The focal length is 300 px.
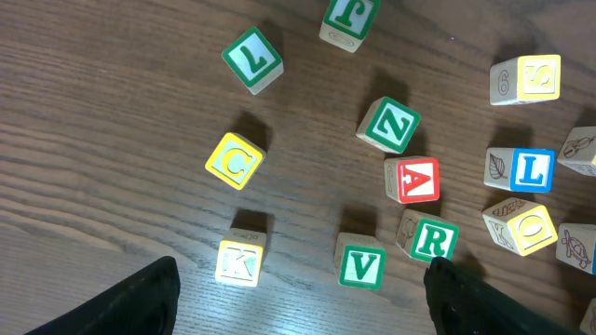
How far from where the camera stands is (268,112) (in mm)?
232

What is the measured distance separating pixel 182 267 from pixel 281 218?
3.48 inches

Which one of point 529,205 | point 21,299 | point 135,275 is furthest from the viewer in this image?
point 21,299

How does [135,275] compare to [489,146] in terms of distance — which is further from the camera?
[489,146]

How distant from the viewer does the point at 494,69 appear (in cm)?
22.8

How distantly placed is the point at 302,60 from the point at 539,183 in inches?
7.55

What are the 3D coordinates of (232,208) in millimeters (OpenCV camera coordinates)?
(-53, 32, 237)

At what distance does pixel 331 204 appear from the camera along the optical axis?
0.239 meters

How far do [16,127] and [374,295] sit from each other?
0.309 metres

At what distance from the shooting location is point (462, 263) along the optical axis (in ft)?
0.807

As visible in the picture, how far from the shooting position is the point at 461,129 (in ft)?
0.776

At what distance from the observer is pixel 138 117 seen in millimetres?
230

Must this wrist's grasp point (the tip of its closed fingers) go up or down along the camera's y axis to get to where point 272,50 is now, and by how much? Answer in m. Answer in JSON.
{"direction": "up", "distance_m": 0.111}

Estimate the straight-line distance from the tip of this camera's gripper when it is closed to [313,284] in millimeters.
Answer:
161

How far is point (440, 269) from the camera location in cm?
8.8

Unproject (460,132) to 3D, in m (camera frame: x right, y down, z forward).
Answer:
(0.126, -0.028, 0.237)

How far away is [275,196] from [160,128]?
0.102 meters

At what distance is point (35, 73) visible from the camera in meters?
0.225

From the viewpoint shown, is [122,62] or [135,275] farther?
[122,62]

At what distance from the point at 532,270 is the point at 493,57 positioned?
17.7 cm

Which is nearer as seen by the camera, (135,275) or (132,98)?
(135,275)

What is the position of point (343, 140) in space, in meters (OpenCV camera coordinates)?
(0.033, -0.022, 0.235)

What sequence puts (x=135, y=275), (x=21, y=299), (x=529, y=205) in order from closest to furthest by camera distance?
(x=135, y=275) → (x=529, y=205) → (x=21, y=299)

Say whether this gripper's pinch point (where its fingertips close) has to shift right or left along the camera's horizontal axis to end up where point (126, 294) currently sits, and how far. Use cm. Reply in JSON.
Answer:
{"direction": "left", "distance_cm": 3.8}

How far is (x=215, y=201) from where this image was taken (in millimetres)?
236

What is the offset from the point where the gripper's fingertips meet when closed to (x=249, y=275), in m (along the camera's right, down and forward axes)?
(-0.035, 0.041, 0.115)

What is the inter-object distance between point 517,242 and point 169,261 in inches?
9.13
